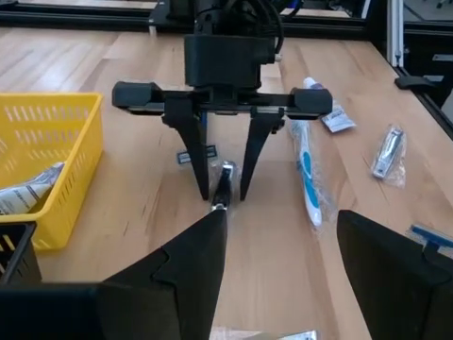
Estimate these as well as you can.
What is the remaining forward travel for the fingers to reach the toothbrush at column 305, row 166? Give it in millimetres. A rough figure will do. Write numbers in words.
=> one hundred ninety-two millimetres
Relative to my fingertips, how far to the side is the toothbrush at column 305, row 166? Give it in millimetres. A rough figure will do. Write numbers in words.
=> right by thirty-eight millimetres
Work out how far left or right the yellow bin at column 22, row 131 is from the claw. Give it in millimetres. A rough figure will do. Write numbers in words.
=> left by two hundred forty-three millimetres
how far ahead along the gripper direction is the yellow bin at column 22, row 131
Give it in millimetres. A rough figure will do. Write numbers in words.
=> one hundred ninety-eight millimetres
